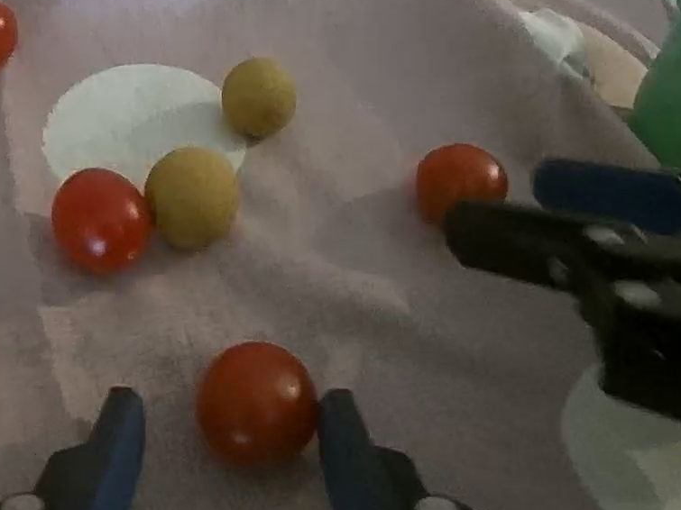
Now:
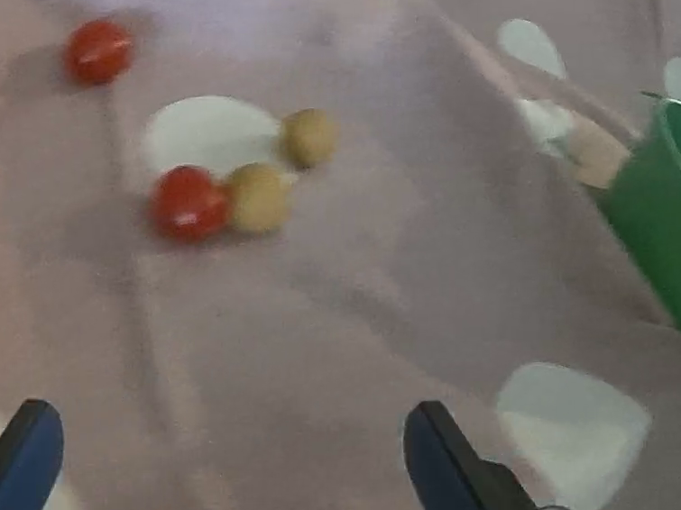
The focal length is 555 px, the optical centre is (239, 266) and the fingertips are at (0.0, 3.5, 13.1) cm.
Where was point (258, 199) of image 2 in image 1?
[195, 196]
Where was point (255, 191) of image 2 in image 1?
[190, 186]
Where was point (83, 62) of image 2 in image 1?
out of view
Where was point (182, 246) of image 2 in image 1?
[101, 280]
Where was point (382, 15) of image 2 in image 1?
out of view
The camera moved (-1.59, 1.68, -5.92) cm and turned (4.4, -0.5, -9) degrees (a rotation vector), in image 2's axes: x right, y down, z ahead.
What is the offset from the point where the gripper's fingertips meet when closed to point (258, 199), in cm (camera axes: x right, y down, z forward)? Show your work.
In image 1: (195, 196)
Lens distortion: small
Corrected for the turn = (195, 196) rotated by (-4.4, 0.5, 9) degrees = (208, 233)
Disparity in x = 208 - 258 = -50 px
Pixels from centre = 208 - 239 = -31 px
Depth = (focal length × move right - pixels from centre × move ahead) / disparity = (555 × (-1.59) - (-31) × (-5.92)) / (-50) = (-882.45 - 183.52) / (-50) = -1065.97 / (-50) = 21.3 cm
Right of the camera = (x - centre x) × depth / focal length = (258 - 239) × 21.3 / 555 = 0.7 cm
Down from the camera = (y - centre y) × depth / focal length = (199 - 266) × 21.3 / 555 = -2.6 cm
Offset = (right, down, depth) - fingertips = (0.7, -2.6, 21.3) - (0.0, 3.5, 13.1) = (0.7, -6.1, 8.2) cm
If I closed now, would that point be between the fingertips? no
